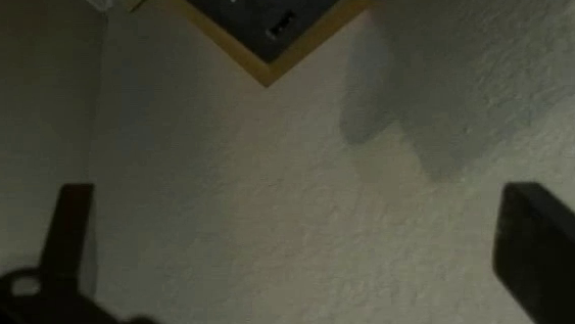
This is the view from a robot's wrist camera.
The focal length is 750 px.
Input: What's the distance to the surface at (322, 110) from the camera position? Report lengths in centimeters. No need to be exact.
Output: From where the picture was taken, the surface at (322, 110) is about 51 cm away.
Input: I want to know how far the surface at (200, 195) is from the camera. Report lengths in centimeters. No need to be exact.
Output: The camera is separated from the surface at (200, 195) by 55 cm.
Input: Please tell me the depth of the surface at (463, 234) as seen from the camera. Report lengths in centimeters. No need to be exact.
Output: From the viewpoint of this photo, the surface at (463, 234) is 38 cm away.
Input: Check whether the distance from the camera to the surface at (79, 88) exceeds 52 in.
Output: No
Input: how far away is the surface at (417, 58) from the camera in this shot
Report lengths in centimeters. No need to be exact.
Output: The range from the camera to the surface at (417, 58) is 47 cm.
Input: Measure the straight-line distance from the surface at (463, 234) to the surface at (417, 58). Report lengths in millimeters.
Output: Measured in 3D, the distance from the surface at (463, 234) to the surface at (417, 58) is 134 mm.
